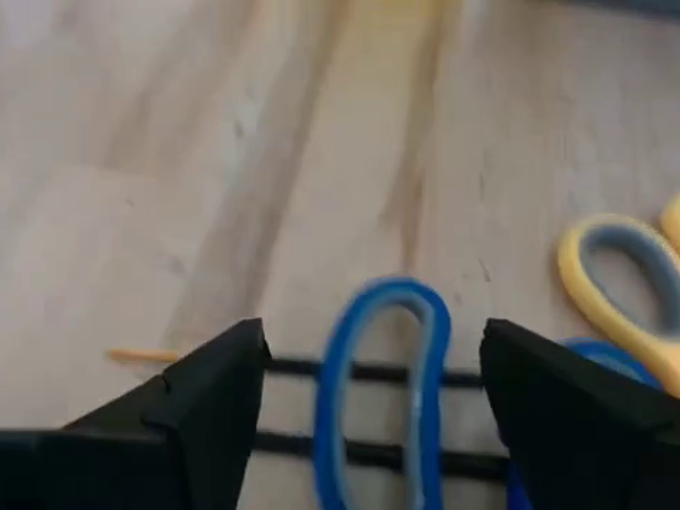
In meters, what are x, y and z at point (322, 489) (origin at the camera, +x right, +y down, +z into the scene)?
(-0.005, 0.061, 0.120)

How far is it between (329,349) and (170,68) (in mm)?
152

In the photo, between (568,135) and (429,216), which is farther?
(568,135)

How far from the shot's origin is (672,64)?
0.725 feet

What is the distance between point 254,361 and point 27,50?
0.212 metres

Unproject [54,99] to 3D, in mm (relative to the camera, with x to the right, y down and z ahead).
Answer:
(-124, -67, 196)

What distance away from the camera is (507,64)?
21.7cm

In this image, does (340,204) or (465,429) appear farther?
(340,204)

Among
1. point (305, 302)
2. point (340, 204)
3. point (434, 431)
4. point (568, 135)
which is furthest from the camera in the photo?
point (568, 135)

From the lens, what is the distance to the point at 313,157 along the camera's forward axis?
18.3 cm

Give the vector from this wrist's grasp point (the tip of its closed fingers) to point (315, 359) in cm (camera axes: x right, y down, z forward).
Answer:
(-1.5, 1.3, 3.2)

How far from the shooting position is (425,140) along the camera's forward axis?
0.190 metres

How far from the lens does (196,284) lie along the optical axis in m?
0.153

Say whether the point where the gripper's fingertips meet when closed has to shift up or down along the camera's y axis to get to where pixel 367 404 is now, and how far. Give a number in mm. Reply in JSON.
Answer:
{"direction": "down", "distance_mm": 24}

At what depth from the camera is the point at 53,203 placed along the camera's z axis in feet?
0.550

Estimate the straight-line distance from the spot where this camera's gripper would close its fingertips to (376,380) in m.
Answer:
0.034

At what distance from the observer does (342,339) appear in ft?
0.460

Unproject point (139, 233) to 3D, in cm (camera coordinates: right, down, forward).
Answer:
(-7.2, -0.8, 16.2)

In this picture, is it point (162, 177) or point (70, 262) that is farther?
point (162, 177)

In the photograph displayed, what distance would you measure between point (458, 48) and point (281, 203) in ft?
0.402

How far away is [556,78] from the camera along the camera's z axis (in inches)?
8.39

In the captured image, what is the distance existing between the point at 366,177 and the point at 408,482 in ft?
0.350

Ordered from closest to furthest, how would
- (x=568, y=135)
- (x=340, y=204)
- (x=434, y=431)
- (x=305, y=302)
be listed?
1. (x=434, y=431)
2. (x=305, y=302)
3. (x=340, y=204)
4. (x=568, y=135)

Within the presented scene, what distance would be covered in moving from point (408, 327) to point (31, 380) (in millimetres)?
116

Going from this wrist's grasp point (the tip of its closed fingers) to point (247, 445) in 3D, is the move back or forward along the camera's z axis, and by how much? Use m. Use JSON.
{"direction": "back", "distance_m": 0.019}

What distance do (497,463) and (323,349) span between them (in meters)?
0.058

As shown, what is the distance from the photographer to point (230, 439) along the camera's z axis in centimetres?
8.0
